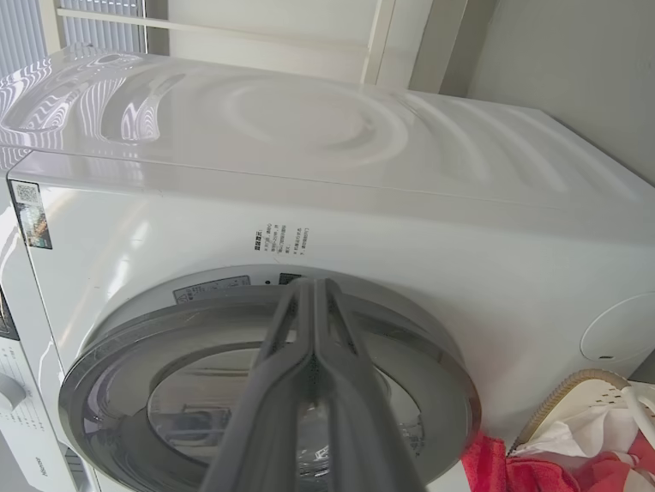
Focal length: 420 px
- camera to the spot at 127,279 distance pls
A) 61.4 cm
B) 150.1 cm
C) 39.3 cm
D) 96.0 cm
- C
- In this image, which is closer: the spot at 233,227 or the spot at 648,333?
A) the spot at 233,227
B) the spot at 648,333
- A
- Which is nearer in depth, the spot at 635,368 or the spot at 162,361?
A) the spot at 162,361
B) the spot at 635,368
- A
- In this picture, how far from the camera is the spot at 164,31?
A) 118.8 cm
B) 76.8 cm
C) 183.8 cm
D) 49.7 cm
- A
